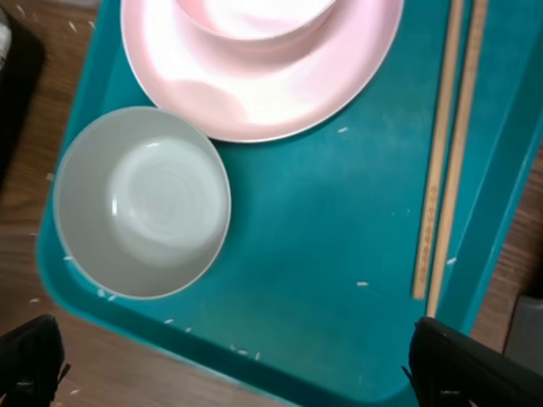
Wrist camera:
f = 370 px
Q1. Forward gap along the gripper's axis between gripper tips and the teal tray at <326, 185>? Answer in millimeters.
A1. 161 mm forward.

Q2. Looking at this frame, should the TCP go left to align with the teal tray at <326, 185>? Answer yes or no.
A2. no

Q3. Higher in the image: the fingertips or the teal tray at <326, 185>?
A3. The teal tray at <326, 185>.

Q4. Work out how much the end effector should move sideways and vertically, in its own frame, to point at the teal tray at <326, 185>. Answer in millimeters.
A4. 62 mm right, then 23 mm down.

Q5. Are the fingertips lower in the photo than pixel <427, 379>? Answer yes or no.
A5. No.

